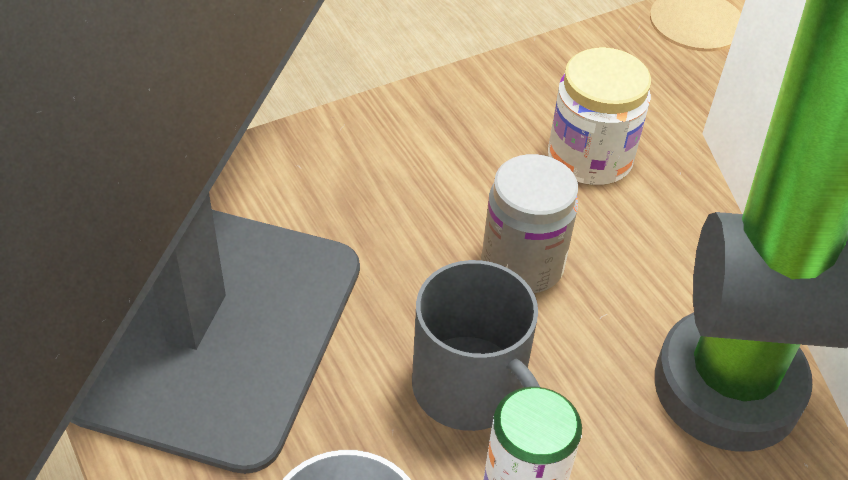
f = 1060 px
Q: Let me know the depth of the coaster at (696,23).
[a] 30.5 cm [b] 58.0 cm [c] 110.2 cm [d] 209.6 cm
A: [c] 110.2 cm
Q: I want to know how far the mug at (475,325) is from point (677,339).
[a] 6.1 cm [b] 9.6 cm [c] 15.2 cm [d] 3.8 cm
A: [c] 15.2 cm
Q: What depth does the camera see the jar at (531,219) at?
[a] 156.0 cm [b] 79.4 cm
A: [b] 79.4 cm
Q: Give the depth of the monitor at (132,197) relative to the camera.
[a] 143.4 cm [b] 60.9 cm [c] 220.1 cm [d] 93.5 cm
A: [b] 60.9 cm
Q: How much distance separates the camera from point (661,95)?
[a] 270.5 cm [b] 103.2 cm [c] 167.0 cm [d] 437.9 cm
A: [b] 103.2 cm
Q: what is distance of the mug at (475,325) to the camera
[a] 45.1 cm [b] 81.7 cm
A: [b] 81.7 cm
